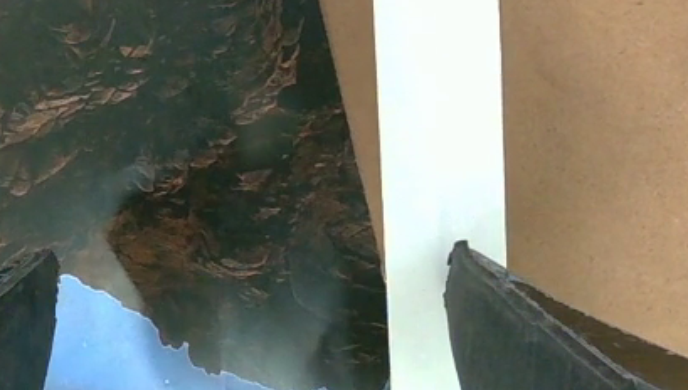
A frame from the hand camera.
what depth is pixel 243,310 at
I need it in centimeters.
16.6 cm

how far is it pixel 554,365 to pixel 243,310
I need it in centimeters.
8.4 cm

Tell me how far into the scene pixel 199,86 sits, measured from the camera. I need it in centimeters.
16.1 cm

